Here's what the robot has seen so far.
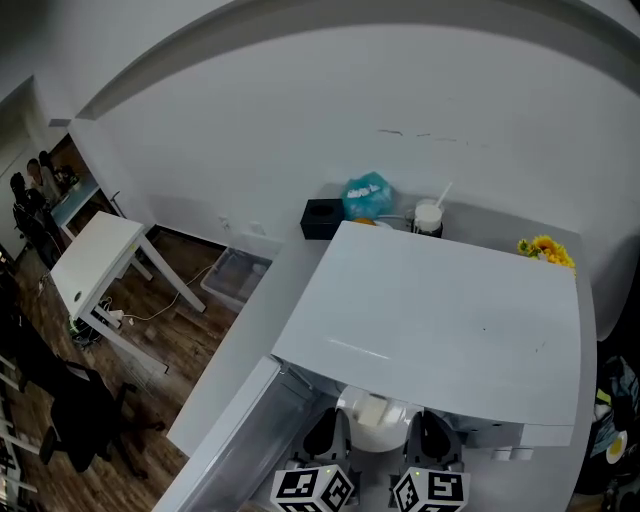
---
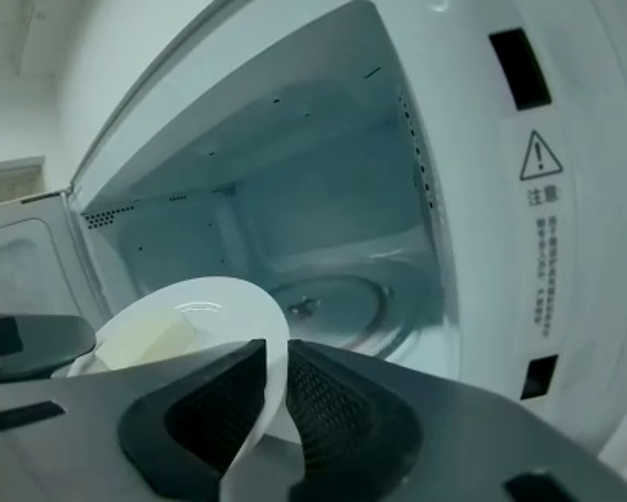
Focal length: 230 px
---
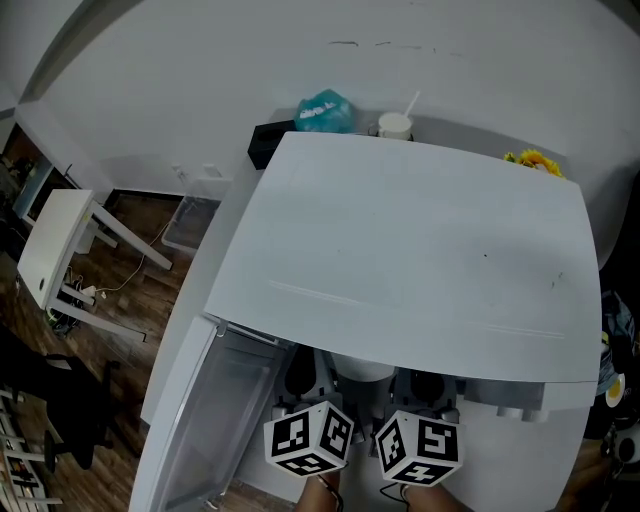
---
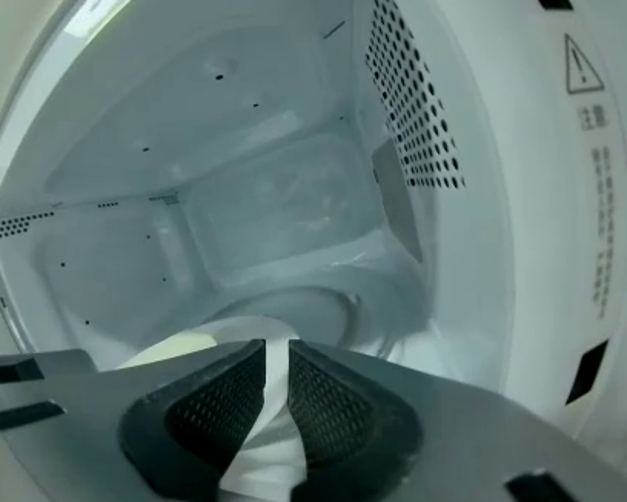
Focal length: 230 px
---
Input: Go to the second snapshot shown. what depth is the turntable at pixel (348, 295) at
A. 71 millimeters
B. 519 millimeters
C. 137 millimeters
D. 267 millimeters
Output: D. 267 millimeters
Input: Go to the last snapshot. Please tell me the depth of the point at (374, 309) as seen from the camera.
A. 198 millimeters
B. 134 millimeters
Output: A. 198 millimeters
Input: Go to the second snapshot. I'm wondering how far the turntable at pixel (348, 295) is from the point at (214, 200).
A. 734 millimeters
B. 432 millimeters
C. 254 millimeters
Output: C. 254 millimeters
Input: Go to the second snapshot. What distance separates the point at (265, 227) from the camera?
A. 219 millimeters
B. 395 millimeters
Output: B. 395 millimeters
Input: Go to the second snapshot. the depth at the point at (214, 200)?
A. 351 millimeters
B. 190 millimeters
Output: A. 351 millimeters
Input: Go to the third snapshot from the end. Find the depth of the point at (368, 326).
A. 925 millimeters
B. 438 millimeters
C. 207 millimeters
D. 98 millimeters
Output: C. 207 millimeters
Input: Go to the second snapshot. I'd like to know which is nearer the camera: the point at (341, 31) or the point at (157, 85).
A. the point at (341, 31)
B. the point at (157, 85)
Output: A. the point at (341, 31)
